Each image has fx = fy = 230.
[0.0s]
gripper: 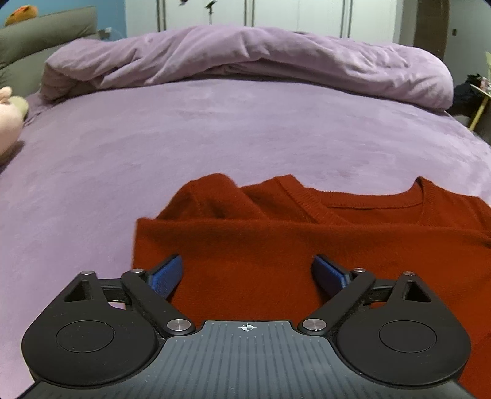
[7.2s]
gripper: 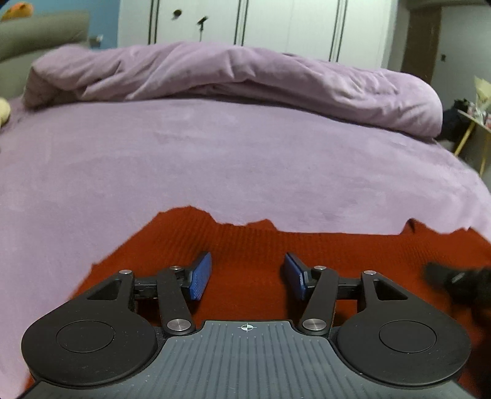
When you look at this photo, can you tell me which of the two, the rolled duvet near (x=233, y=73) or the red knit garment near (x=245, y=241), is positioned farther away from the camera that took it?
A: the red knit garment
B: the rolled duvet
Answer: B
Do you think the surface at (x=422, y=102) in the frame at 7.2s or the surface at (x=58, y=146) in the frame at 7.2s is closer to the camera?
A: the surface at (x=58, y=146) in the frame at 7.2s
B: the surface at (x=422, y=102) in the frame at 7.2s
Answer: A
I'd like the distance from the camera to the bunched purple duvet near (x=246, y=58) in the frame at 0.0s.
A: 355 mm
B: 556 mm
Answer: B
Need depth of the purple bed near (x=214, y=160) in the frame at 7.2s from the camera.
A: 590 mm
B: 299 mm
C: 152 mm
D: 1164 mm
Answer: B
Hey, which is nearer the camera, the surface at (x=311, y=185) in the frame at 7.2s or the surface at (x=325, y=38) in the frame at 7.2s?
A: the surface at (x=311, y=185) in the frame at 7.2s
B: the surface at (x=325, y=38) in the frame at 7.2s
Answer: A
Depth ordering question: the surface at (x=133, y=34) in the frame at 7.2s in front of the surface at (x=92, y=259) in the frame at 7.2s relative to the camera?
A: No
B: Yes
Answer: A
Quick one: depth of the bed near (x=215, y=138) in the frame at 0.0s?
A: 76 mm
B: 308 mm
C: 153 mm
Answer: B
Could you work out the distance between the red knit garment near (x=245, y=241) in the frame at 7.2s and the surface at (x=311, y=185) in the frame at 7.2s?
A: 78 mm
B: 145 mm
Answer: B
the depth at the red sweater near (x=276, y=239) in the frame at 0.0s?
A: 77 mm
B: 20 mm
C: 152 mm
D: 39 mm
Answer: C
